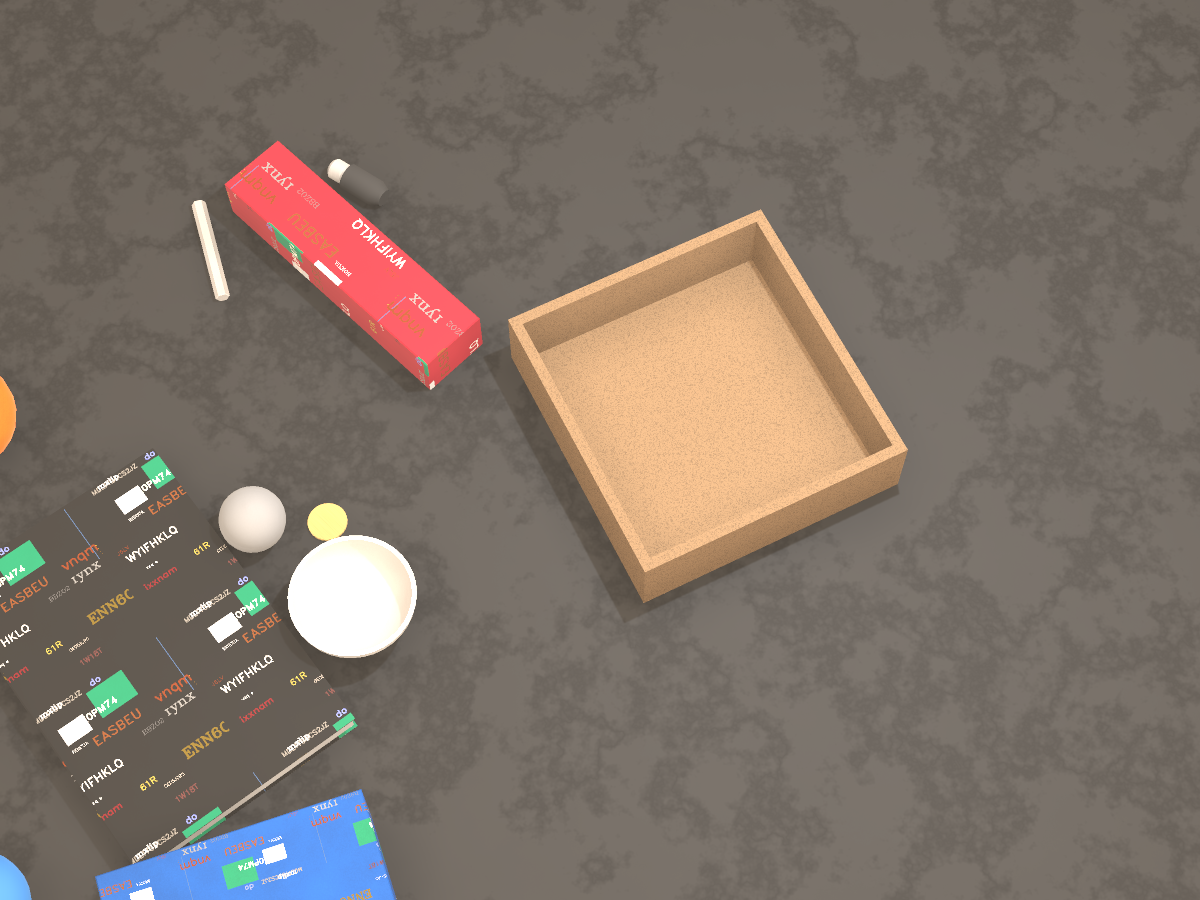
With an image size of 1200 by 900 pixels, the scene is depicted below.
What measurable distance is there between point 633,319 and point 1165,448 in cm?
36.4

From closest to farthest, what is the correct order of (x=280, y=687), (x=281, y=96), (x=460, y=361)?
(x=280, y=687), (x=460, y=361), (x=281, y=96)

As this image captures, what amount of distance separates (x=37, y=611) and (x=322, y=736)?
202mm

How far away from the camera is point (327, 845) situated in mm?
1267

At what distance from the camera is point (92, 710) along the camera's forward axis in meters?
1.347

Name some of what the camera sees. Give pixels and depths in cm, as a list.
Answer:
- ball (252,519): 137.4 cm
- bin (705,404): 144.8 cm

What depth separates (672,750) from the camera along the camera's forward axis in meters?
1.352

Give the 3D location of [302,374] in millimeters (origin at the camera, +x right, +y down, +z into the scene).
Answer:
(-200, -51, 1462)

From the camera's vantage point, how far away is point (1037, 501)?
55.94 inches

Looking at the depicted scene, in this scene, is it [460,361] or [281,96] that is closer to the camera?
[460,361]

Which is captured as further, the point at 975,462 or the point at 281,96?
the point at 281,96

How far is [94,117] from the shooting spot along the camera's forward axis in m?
1.548

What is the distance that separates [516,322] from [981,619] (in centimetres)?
35.6

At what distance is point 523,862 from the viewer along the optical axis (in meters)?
1.323

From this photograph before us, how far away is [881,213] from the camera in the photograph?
4.962 feet

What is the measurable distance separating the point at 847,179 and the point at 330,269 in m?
0.368

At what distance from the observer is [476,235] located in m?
1.506

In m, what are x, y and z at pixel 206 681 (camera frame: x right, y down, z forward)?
(-0.246, 0.144, 1.355)
